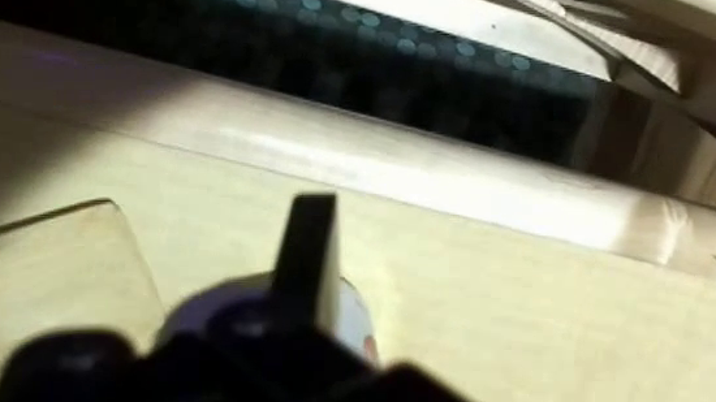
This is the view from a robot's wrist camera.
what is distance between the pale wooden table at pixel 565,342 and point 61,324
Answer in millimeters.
My estimate is 222 mm.
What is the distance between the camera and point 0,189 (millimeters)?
It's 393 mm away.
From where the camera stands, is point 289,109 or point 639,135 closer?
Point 289,109, by the look of it.
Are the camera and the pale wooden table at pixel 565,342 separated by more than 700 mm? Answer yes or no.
No
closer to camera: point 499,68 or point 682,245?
Point 682,245, it seems.
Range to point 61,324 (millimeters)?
About 407 mm from the camera.
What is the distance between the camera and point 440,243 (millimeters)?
Approximately 420 mm.
